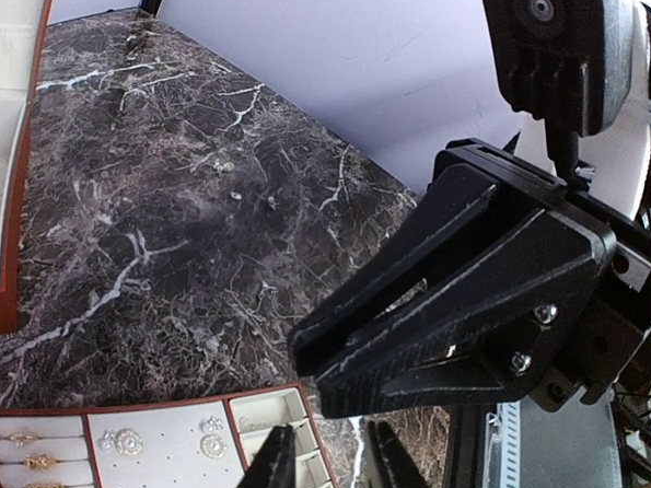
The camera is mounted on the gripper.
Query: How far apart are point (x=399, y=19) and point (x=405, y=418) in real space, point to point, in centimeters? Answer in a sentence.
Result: The distance is about 55.9 centimetres.
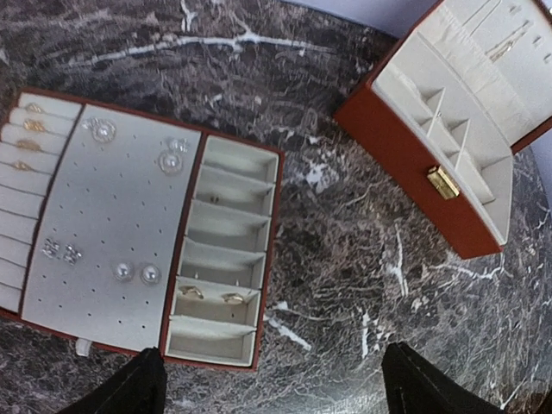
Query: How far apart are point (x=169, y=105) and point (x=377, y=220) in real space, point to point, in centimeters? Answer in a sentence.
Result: The distance is about 20.8 centimetres.
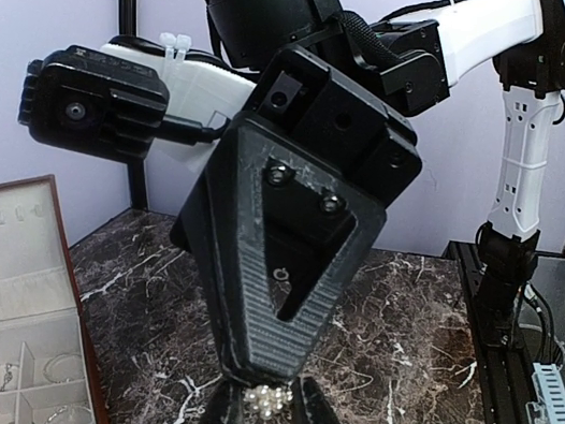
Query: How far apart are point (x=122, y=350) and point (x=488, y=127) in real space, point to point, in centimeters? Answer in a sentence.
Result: The distance is about 70.7 centimetres.
